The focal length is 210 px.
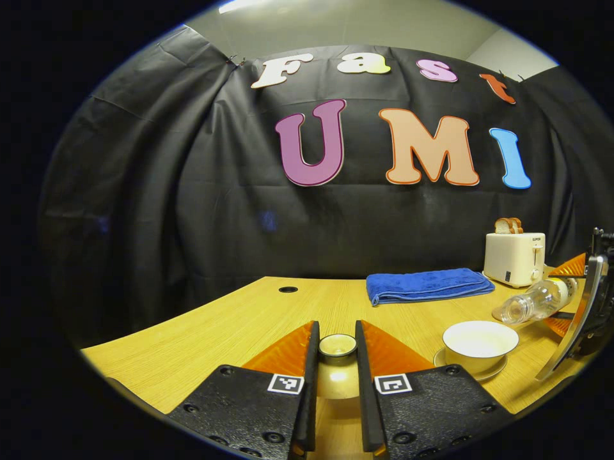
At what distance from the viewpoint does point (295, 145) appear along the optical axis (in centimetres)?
64.4

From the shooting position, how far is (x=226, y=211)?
0.67 m

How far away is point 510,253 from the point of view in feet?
1.05

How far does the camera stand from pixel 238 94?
67.7cm

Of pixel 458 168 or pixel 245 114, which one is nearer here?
pixel 458 168

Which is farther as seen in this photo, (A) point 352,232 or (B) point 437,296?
(A) point 352,232

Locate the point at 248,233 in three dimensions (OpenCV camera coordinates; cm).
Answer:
(-20.6, 1.3, 69.9)

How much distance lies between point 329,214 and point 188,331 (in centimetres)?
53.2

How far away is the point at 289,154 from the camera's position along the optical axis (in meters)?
0.66

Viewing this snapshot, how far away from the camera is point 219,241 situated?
0.65 metres

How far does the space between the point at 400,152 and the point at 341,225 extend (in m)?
0.33

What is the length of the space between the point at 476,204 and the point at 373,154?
0.40 meters

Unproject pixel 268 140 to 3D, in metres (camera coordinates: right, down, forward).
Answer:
(-0.153, -0.372, 0.686)

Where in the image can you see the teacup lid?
(337, 348)

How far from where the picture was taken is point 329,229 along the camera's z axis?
0.65 meters

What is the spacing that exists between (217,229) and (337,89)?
2.378 ft

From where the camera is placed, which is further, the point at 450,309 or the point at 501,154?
the point at 501,154

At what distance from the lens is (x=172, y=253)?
0.53 metres
